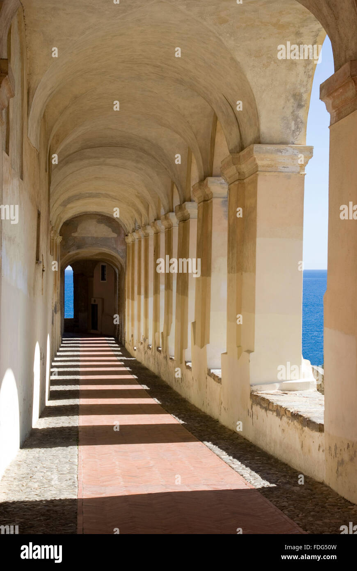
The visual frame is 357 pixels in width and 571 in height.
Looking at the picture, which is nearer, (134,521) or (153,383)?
(134,521)

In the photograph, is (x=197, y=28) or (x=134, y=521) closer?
(x=134, y=521)

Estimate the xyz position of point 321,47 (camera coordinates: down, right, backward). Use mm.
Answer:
(-3386, 2040, -9031)

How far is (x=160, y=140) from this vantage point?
15586 millimetres

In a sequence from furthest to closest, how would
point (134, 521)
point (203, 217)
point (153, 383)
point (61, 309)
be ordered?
point (61, 309)
point (153, 383)
point (203, 217)
point (134, 521)

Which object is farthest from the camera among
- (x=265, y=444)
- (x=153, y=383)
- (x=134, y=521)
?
(x=153, y=383)

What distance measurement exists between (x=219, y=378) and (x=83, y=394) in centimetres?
494

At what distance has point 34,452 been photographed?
834 cm

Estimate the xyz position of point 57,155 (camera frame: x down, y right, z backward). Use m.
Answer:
(-3.22, -2.99, -15.68)

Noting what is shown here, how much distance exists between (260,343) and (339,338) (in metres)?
3.34

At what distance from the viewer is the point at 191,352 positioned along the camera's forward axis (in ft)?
46.2

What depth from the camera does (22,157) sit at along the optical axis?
815cm

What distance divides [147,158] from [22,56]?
9.51 meters

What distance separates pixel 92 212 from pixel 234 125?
22.8 m

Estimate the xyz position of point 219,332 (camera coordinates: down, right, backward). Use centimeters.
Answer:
(91, 80, -1222)

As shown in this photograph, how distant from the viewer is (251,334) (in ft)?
31.0

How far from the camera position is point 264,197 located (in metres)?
9.21

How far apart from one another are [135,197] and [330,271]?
59.4 ft

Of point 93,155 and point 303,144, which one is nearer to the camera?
point 303,144

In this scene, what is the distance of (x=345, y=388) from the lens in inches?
231

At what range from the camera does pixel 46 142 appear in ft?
40.4

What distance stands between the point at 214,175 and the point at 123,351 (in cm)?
1853

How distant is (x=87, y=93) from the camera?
12.0 metres
